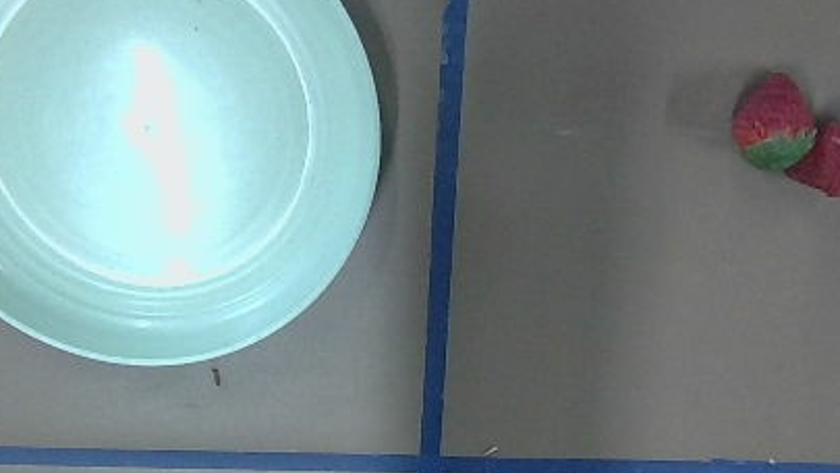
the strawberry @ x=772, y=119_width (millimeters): 32
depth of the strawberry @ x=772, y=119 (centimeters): 39
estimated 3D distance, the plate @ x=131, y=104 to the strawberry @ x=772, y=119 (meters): 0.26
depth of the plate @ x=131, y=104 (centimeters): 40
